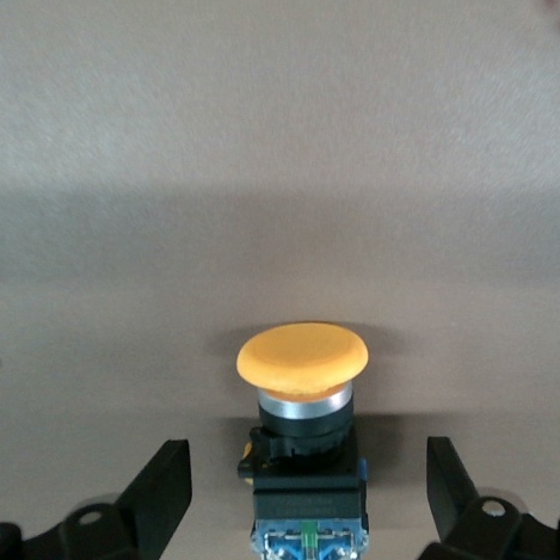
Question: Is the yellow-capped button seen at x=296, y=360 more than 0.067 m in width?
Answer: no

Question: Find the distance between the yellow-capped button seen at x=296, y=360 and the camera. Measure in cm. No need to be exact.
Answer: 14 cm

